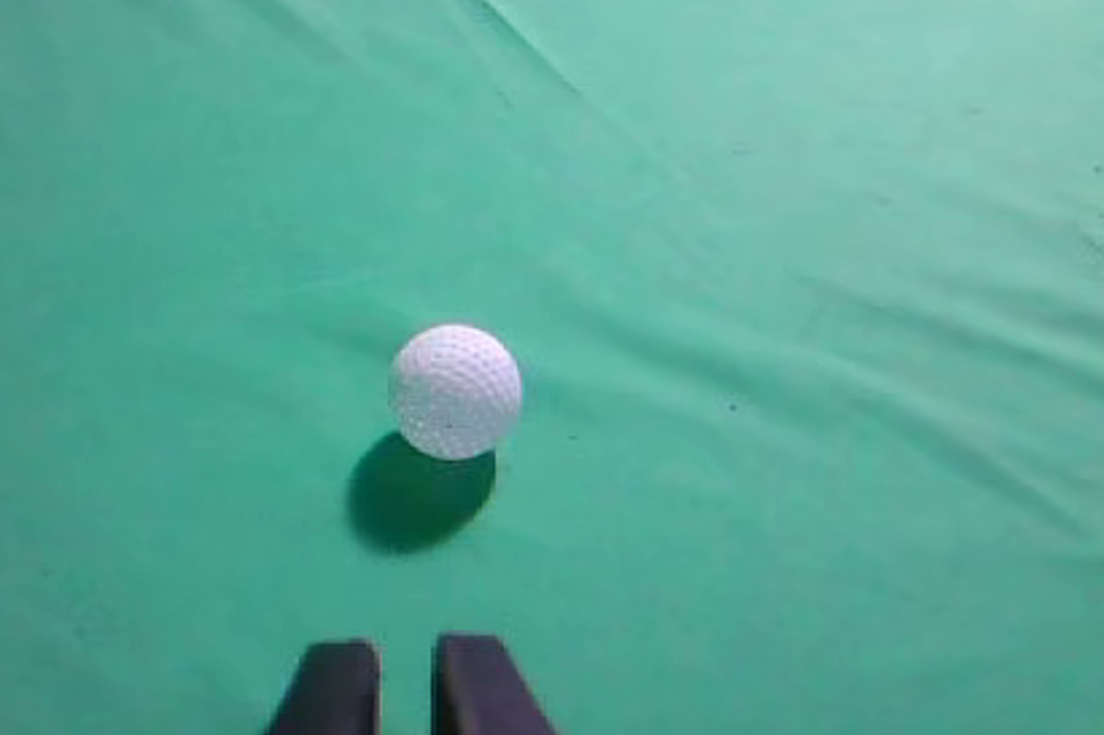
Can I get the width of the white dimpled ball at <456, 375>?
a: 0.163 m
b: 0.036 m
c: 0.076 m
b: 0.036 m
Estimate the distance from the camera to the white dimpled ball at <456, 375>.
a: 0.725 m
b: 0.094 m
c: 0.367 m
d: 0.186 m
c: 0.367 m
